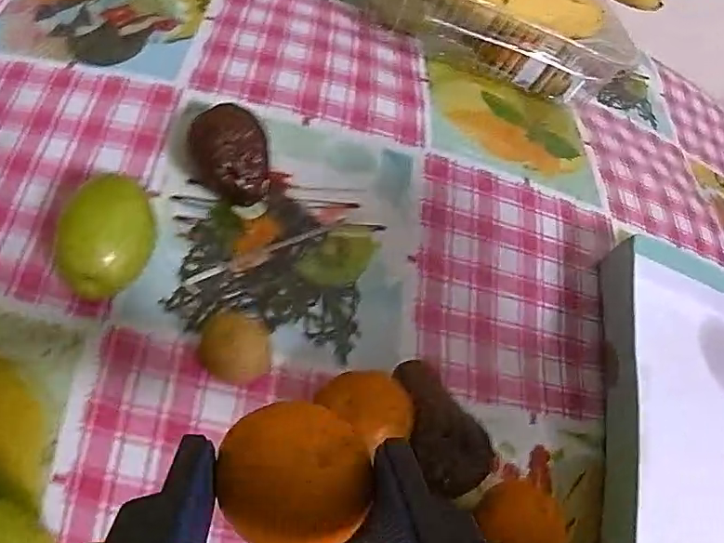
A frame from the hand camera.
<question>If this photo were flipped vertically, which side would the green apple be on, left or right?</question>
<answer>left</answer>
<question>If the small kiwi-like fruit at pixel x=234, y=346 were picked up and set down right beside the orange at pixel x=295, y=476, would it have moved mostly toward the camera or away from the camera?</question>
<answer>toward the camera</answer>
<question>If a card slides sideways across the lens and the green apple is still visible after the dark brown fruit at pixel x=451, y=437 is hidden, which side did the card come from, right or left?</question>
<answer>right</answer>
<question>Suppose the image is mirrored so that its top and bottom trade places. Is the dark wrinkled fruit at pixel x=228, y=149 then on the right or left side?</question>
<answer>left</answer>
<question>Which of the green apple or the dark wrinkled fruit at pixel x=228, y=149 leaves more empty space between itself and the top of the image?</question>
<answer>the green apple</answer>
<question>With +z pointing forward from the camera, does the green apple have the greater z coordinate compared with the orange at pixel x=295, y=476?</question>
<answer>yes</answer>
